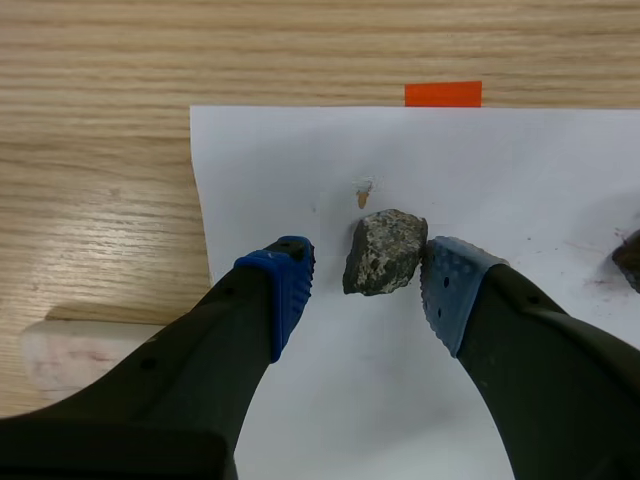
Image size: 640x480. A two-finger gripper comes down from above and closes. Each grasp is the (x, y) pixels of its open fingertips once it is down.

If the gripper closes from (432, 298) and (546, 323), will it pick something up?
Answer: No

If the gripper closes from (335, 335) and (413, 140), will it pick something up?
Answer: Yes

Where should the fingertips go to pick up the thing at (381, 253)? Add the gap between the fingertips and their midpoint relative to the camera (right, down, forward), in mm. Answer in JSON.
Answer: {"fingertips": [[313, 234], [445, 267]], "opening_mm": 41, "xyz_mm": [17, 1, 119]}

